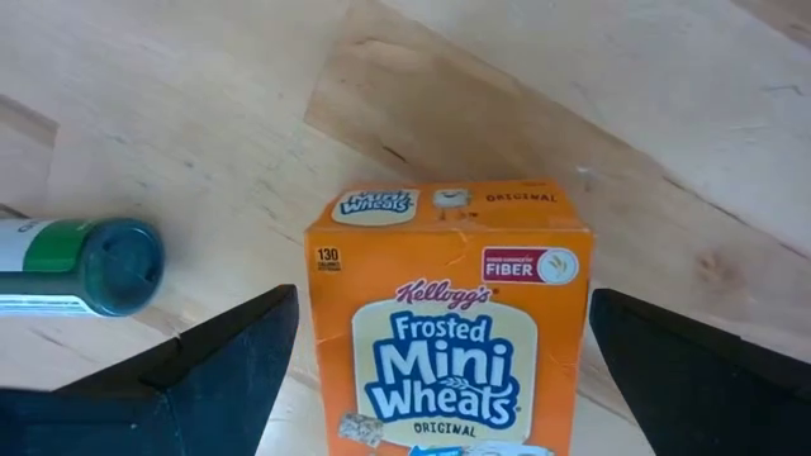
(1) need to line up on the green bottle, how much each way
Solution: Correction is 11.5 centimetres to the left and 0.1 centimetres up.
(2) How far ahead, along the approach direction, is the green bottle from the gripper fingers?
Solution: The green bottle is 2.1 centimetres ahead.
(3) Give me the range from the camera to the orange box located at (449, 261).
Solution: That's 10.2 centimetres.
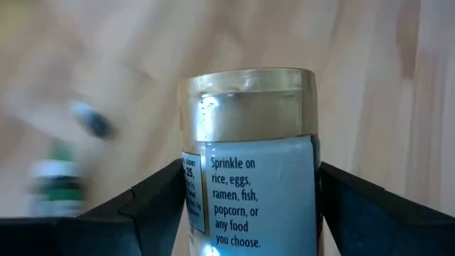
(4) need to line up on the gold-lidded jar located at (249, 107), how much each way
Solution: Correction is 0.4 centimetres to the left and 3.6 centimetres up.
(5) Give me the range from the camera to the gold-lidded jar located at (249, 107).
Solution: That's 7.6 centimetres.
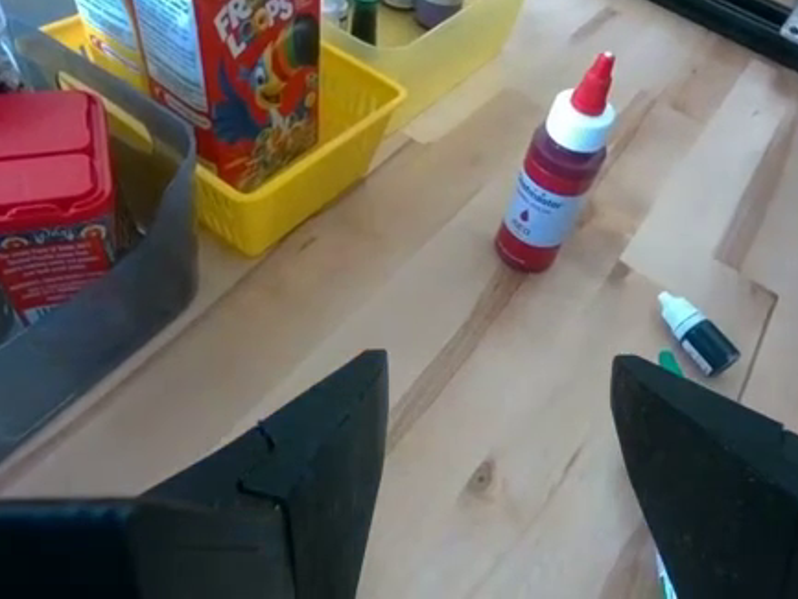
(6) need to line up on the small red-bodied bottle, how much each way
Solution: Correction is 4.0 centimetres to the right and 1.7 centimetres up.
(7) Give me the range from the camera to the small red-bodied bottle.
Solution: That's 25.7 centimetres.
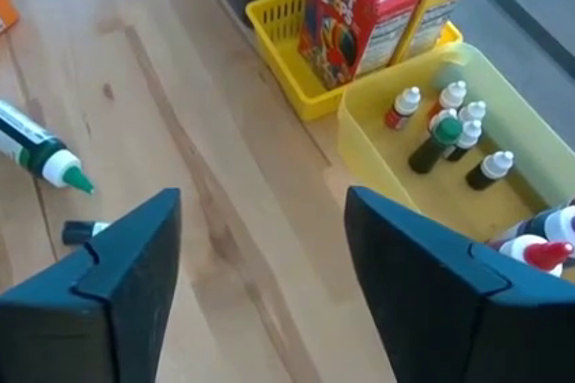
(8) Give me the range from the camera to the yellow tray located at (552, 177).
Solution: That's 32.2 centimetres.
